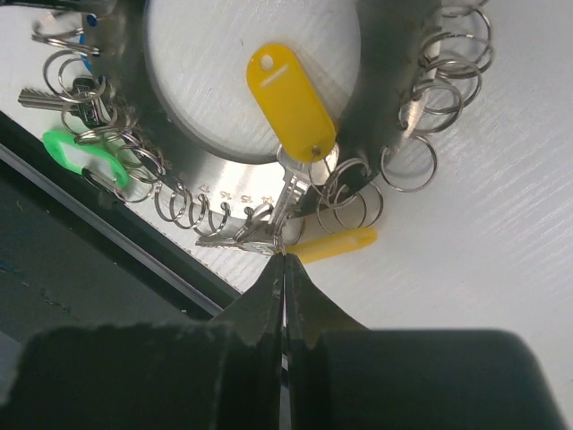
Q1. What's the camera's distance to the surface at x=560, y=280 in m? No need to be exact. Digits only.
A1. 0.15

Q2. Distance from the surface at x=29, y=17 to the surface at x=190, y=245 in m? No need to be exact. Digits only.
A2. 0.12

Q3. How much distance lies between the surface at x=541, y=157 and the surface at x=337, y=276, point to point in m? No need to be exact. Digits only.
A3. 0.10

